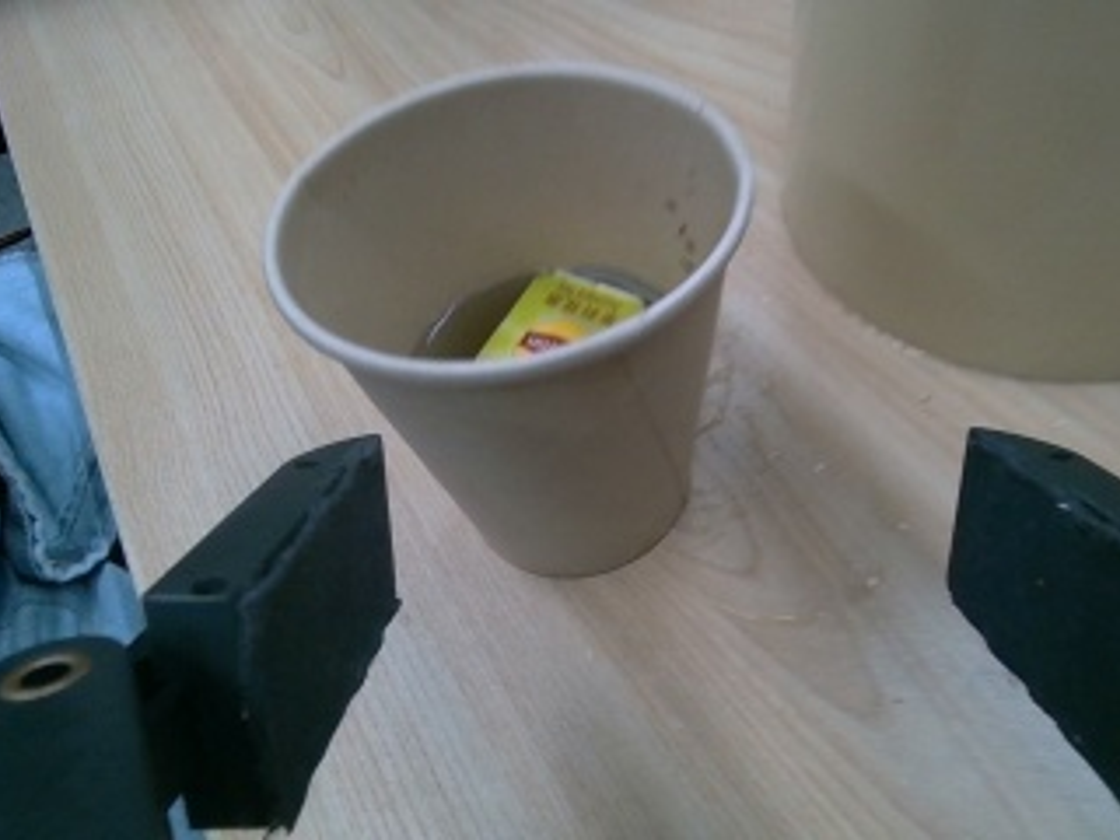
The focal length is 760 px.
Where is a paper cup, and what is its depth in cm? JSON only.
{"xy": [533, 166], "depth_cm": 14.9}
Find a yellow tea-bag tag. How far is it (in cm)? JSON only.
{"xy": [568, 306], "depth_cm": 16.3}
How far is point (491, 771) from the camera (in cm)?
14.7
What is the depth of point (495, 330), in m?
0.16
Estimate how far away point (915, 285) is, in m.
0.18
